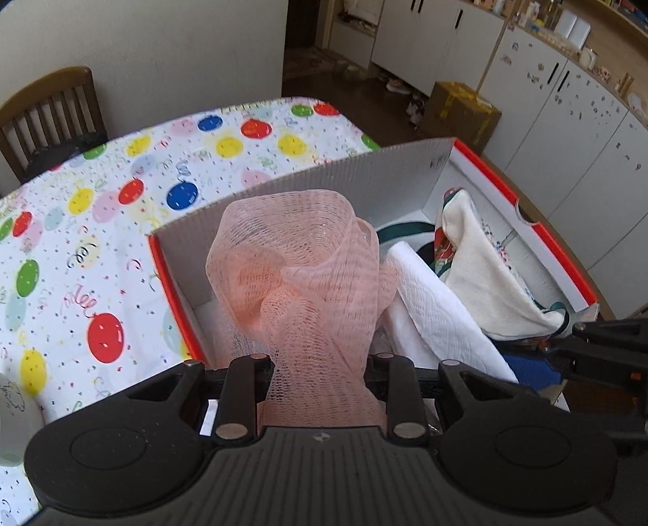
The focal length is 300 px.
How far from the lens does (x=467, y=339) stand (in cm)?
12.1

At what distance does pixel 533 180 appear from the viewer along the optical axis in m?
1.395

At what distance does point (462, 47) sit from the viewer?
4.402 ft

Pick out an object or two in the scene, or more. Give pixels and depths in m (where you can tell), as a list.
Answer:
- pink mesh bath pouf (299, 263)
- shoebox (170, 283): 0.148 m

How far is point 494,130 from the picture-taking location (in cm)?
148.0

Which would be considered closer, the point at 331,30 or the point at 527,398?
the point at 527,398

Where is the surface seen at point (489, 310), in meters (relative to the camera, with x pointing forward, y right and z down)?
(0.122, 0.076, 0.018)

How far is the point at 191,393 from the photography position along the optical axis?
79 millimetres

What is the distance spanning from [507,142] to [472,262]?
6.018 feet

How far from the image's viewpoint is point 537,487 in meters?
0.034

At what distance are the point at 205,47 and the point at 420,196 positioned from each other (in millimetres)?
1001

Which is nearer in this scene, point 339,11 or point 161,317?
point 161,317

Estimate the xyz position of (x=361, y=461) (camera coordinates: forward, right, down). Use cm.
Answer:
(5.0, 0.8, 3.7)

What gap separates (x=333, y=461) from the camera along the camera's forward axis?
5.0cm

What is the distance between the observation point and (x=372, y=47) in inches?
76.60

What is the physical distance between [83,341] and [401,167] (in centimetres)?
33.5

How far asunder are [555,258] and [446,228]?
0.480 ft

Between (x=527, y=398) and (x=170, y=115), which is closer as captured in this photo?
(x=527, y=398)
